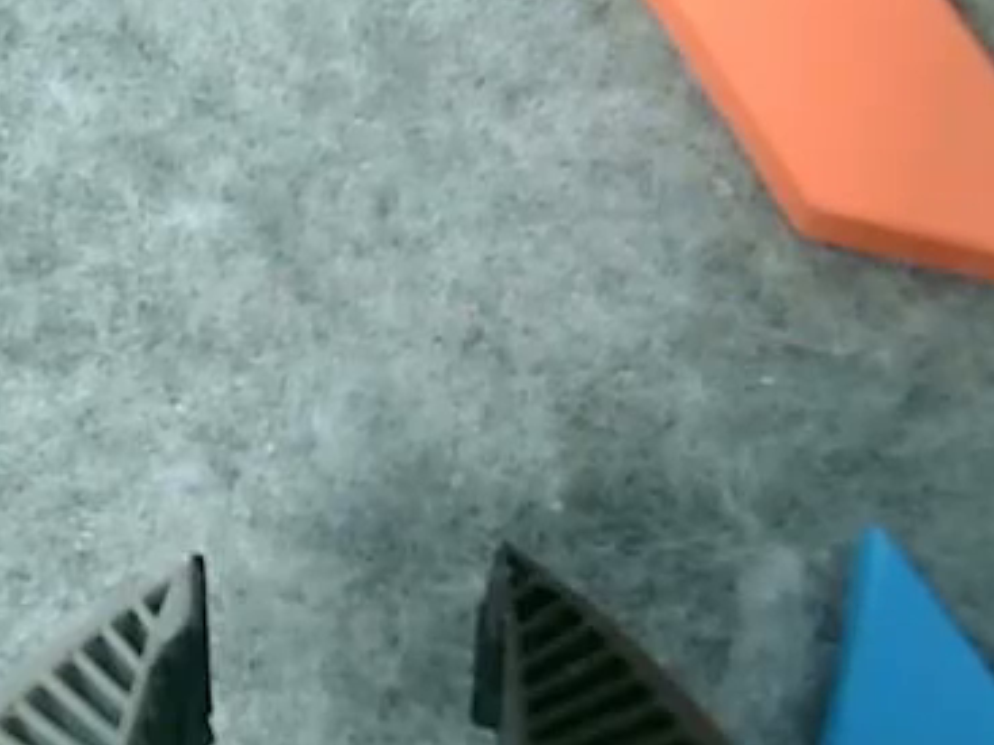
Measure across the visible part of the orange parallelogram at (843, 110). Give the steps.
True size: about 2.6 cm
Edge pixels: (762, 170), (963, 23)
Size in the image = sqrt((963 - 762)^2 + (170 - 23)^2) = 249 px
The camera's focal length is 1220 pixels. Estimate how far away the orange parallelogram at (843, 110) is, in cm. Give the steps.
Distance = focal length * true size / size in the image = 1220 * 2.6 / 249 = 12.7 cm
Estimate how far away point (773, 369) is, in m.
0.14
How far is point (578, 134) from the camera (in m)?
0.15
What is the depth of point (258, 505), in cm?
15.5
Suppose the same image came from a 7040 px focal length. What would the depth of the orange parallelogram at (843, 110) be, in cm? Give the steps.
Distance = focal length * true size / size in the image = 7040 * 2.6 / 249 = 73.5 cm
